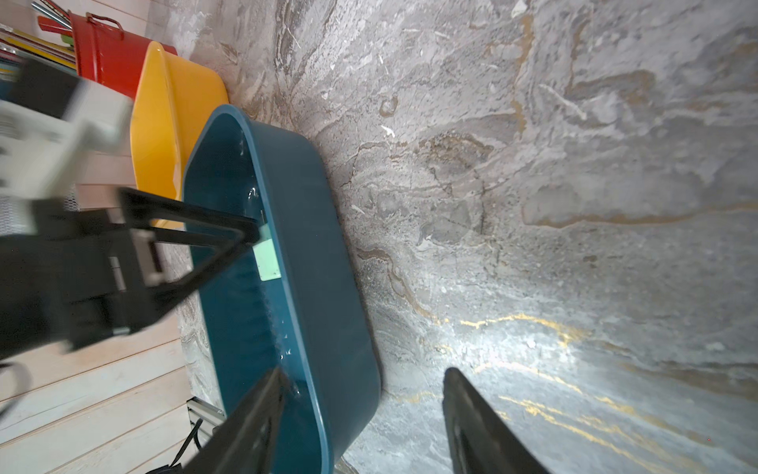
Shift needed to aim at the yellow tray near (180, 89), excluding any forward motion? Tell me briefly. -> Roughly 19.0 cm left and 9.0 cm up.
What's the along-axis gap between the gripper tips and the yellow tray near (180, 89)? Tell me briefly. -> That'd be 23.7 cm.
